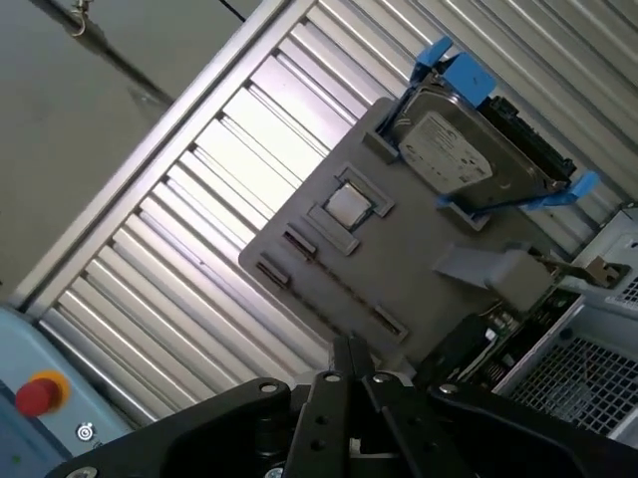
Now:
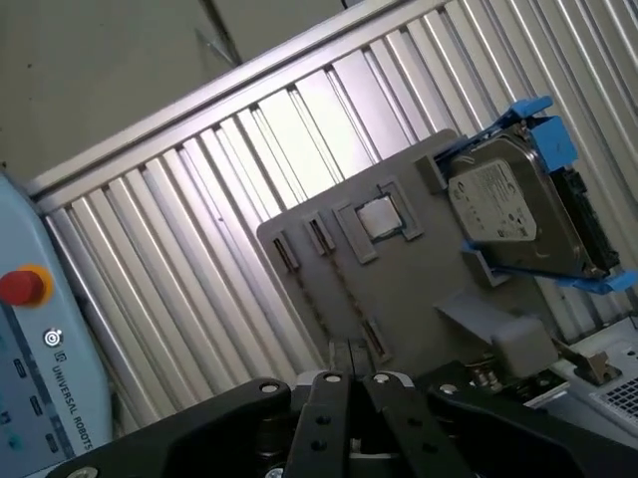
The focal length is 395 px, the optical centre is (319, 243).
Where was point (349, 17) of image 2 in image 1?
[250, 27]
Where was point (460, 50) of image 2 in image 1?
[365, 19]
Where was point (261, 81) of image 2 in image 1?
[191, 118]
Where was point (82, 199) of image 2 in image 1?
[66, 292]
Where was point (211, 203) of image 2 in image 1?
[187, 251]
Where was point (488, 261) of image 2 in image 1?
[464, 208]
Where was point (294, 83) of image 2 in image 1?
[222, 109]
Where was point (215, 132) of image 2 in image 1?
[166, 184]
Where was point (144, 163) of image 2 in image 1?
[111, 238]
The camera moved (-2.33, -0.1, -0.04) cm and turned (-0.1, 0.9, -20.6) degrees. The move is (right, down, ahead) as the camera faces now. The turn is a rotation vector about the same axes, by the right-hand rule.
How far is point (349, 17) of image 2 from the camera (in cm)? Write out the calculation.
Same point in image 1: (250, 27)
Lens distortion: small
With the camera's turn undone = (250, 27) rotated by (0.1, -0.9, 20.6) degrees = (324, 14)
Parallax in x = 324 - 349 = -25 px
Pixels from centre = 324 - 319 = 5 px
Depth = (focal length * move right - pixels from centre * move ahead) / parallax = (395 * (-2.33) - 5 * (-0.04)) / (-25) = (-920.35 - (-0.2)) / (-25) = -920.15 / (-25) = 36.8 cm
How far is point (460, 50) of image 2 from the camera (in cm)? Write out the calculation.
Same point in image 1: (365, 19)
Lens distortion: small
With the camera's turn undone = (365, 19) rotated by (0.1, -0.9, 20.6) degrees = (435, 48)
Parallax in x = 435 - 460 = -25 px
Pixels from centre = 435 - 319 = 116 px
Depth = (focal length * move right - pixels from centre * move ahead) / parallax = (395 * (-2.33) - 116 * (-0.04)) / (-25) = (-920.35 - (-4.64)) / (-25) = -915.71 / (-25) = 36.6 cm
